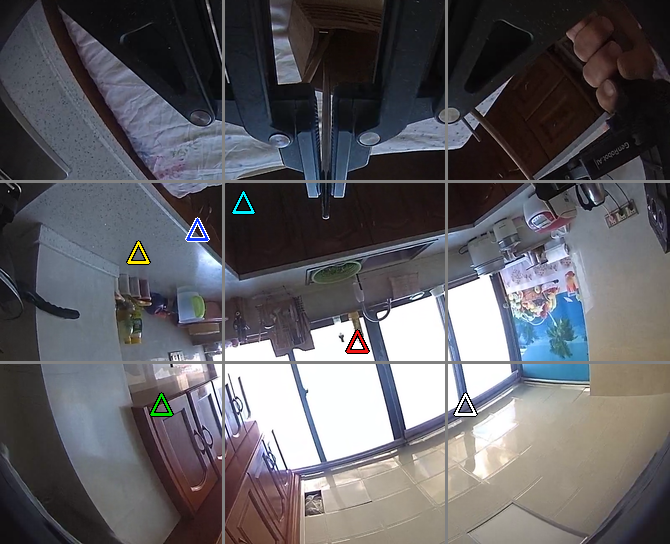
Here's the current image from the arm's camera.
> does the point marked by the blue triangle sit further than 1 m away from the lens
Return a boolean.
False
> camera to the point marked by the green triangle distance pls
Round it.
~0.6 m
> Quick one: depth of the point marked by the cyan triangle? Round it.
~1.3 m
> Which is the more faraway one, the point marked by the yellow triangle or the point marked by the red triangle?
The point marked by the red triangle
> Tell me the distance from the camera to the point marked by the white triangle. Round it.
~1.8 m
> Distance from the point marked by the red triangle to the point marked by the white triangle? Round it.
~1.2 m
